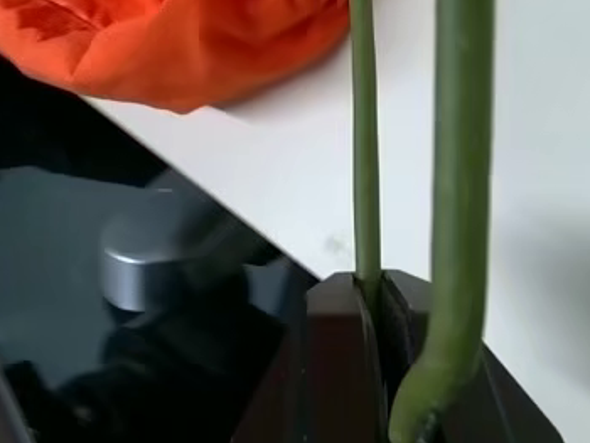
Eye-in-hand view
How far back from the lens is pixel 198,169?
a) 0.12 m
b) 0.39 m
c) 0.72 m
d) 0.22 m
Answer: d
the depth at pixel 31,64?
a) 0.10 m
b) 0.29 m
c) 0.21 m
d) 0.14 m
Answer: c
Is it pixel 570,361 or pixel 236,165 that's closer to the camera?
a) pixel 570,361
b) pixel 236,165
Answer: a
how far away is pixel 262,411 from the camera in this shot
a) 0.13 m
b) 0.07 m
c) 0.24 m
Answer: b
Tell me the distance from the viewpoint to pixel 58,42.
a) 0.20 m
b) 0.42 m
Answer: a
